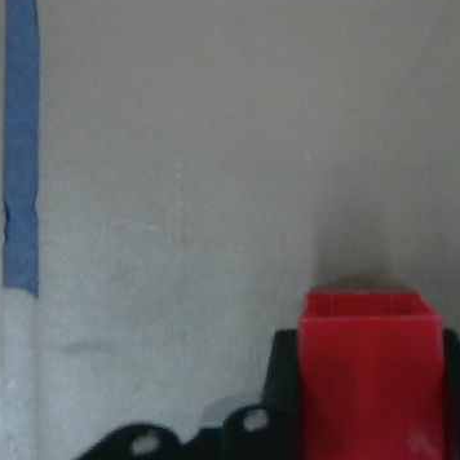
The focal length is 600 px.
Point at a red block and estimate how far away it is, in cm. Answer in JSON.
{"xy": [371, 349], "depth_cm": 13.0}
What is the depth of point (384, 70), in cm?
16.3
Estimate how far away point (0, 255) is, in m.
0.169
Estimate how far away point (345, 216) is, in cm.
16.3
